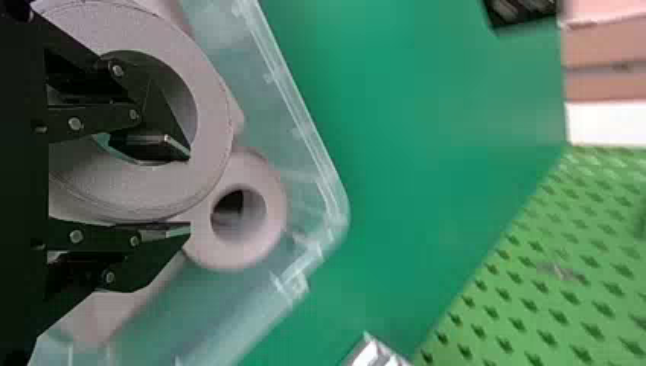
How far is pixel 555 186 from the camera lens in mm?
842

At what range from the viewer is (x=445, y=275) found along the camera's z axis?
26.13 inches

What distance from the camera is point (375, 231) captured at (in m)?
0.530

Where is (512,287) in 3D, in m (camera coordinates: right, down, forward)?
(0.386, 0.208, 0.670)

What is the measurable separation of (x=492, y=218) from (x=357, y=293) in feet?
1.330

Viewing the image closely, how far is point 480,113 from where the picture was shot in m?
0.651

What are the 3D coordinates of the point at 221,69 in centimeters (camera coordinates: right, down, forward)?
(-8.9, -10.1, 28.4)

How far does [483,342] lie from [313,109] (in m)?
0.531

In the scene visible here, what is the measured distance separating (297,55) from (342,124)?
0.358 feet

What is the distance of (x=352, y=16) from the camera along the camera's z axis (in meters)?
0.444

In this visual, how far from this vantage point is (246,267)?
0.289m

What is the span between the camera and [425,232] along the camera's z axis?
606mm

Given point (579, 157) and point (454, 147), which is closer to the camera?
point (454, 147)

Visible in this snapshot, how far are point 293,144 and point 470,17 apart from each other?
0.496 meters

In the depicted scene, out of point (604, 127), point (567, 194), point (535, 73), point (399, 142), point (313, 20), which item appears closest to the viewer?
point (313, 20)

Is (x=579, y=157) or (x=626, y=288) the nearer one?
(x=626, y=288)

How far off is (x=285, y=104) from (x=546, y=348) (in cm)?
61.3

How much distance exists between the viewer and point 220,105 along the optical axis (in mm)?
183

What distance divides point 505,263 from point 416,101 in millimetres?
437

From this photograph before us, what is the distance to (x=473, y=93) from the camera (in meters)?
0.625

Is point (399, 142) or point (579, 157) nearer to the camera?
point (399, 142)

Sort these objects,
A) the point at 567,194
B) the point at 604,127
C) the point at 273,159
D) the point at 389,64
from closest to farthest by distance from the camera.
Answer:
the point at 273,159, the point at 389,64, the point at 567,194, the point at 604,127

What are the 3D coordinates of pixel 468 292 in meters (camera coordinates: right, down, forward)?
(0.309, 0.228, 0.704)
